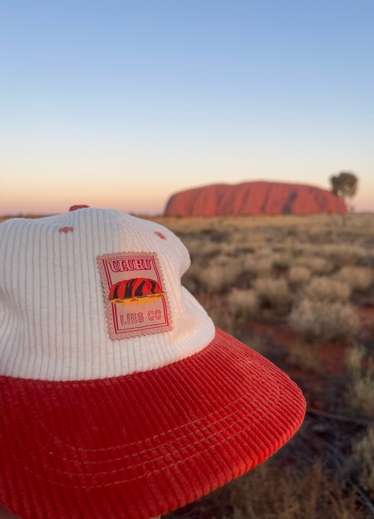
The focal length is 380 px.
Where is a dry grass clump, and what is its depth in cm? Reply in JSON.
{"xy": [324, 321], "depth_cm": 384.9}
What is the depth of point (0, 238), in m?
0.93
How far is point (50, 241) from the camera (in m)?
0.92
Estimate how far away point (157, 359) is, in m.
0.89
